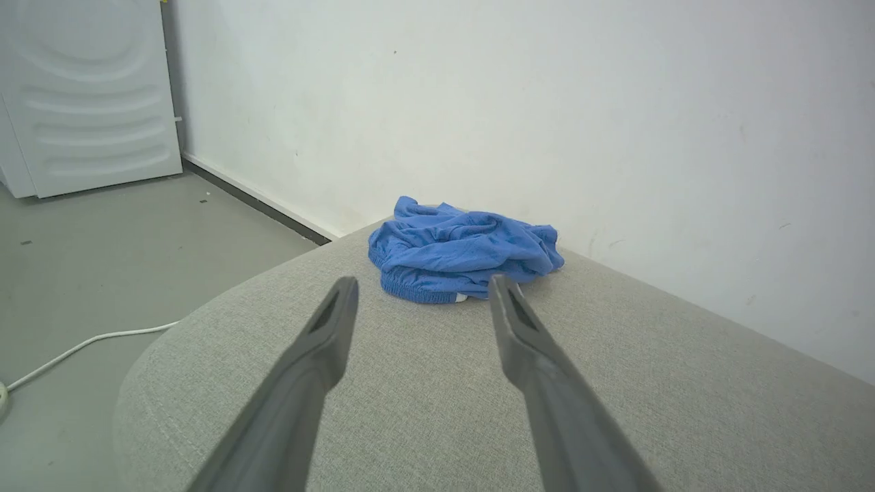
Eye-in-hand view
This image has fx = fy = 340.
Question: What distance separates the garment from the white appliance, in millimeters?
Answer: 1409 millimetres

Question: What is the true length of the garment, not its size in pixels, in millimeters?
Answer: 197 millimetres

Question: Need to know the nearer one: the white appliance or the garment.
Answer: The garment

Question: In this image, is the garment narrower than 60 millimetres?
Answer: No

